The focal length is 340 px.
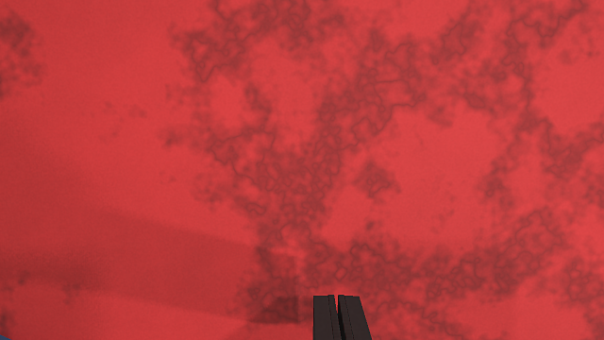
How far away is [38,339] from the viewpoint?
4.92 inches

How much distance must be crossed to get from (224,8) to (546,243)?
0.14 meters

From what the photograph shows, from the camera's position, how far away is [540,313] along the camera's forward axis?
123 millimetres

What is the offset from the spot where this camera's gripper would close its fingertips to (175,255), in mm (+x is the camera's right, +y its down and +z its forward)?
(-55, -20, 13)

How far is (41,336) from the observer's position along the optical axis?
0.410ft

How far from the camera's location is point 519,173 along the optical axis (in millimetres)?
117

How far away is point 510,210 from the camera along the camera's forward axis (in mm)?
119

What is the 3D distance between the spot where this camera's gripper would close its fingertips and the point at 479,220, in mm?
61

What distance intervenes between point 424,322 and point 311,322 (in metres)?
0.04

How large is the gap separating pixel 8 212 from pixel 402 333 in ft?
0.48

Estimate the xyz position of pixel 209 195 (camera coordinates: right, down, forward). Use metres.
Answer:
(-0.032, 0.009, 0.119)

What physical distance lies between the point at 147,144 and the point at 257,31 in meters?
0.05

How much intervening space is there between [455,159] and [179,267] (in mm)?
103

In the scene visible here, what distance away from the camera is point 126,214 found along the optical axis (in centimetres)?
12.0

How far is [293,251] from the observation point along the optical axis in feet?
0.40

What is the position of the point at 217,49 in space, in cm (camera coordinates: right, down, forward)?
(-2.8, -4.0, 11.3)

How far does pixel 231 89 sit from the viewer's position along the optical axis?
115 mm

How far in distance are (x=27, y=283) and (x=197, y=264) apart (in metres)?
0.06

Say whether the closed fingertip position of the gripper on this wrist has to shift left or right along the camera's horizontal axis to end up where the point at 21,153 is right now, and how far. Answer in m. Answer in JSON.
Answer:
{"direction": "left", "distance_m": 0.106}

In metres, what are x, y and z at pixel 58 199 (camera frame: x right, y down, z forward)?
(-0.084, 0.010, 0.119)

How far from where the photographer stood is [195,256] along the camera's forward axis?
12.1 centimetres
